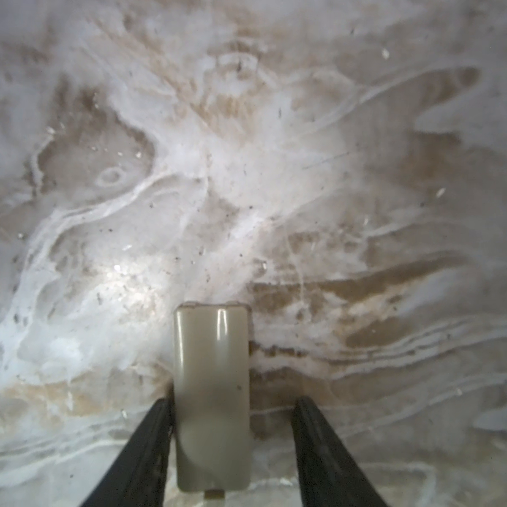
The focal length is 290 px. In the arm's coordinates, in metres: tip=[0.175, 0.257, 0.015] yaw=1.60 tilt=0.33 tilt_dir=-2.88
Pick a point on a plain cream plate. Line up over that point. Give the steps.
Plain cream plate: at (210, 372)
Going straight down, the gripper lands at: (229, 413)
Gap right in the image: about -0.005 m
Gap up in the image: about 0.016 m
Image right, in the arm's axes = (cos(yaw), sin(yaw)) = (cos(1.60), sin(1.60)) = (-0.029, 1.000)
Image up, in the arm's axes = (-sin(yaw), cos(yaw)) = (-1.000, -0.029)
Move = gap right * image right + gap up * image up = -0.005 * (-0.029, 1.000) + 0.016 * (-1.000, -0.029) = (-0.016, -0.005) m
New position = tip + move = (0.175, 0.257) + (-0.016, -0.005) = (0.159, 0.252) m
Length of the move = sqrt((-0.016)^2 + (-0.005)^2) = 0.017 m
Lined up already (within 0.02 m)? 0.017 < 0.02, so yes
